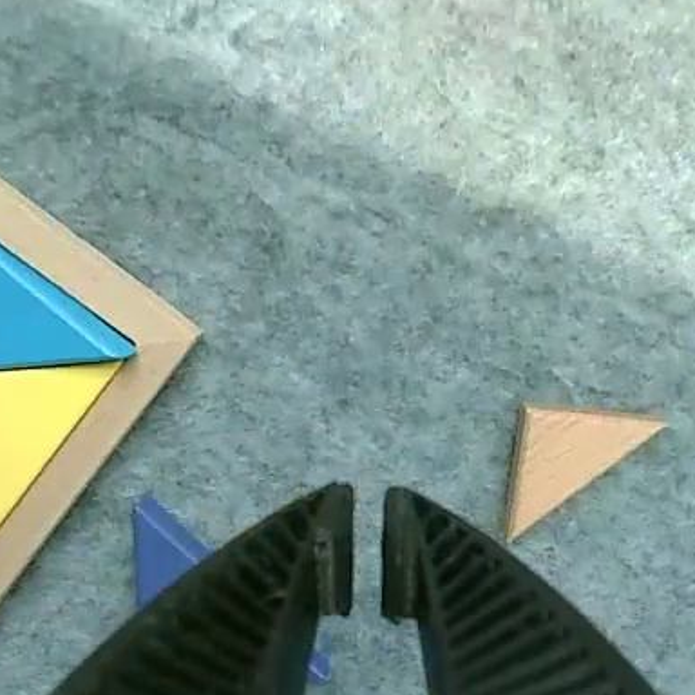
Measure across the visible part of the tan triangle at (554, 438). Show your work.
Real span ~ 2.4 cm
Edges: (531, 405), (587, 483)
Apparent span = sqrt((587 - 531)**2 + (483 - 405)**2) = 96 px
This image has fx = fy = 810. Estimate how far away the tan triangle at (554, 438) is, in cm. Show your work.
Depth = focal length * real span / apparent span = 810 * 2.4 / 96 = 20.2 cm
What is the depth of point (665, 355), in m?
0.198
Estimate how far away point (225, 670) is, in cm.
8.7
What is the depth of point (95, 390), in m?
0.186
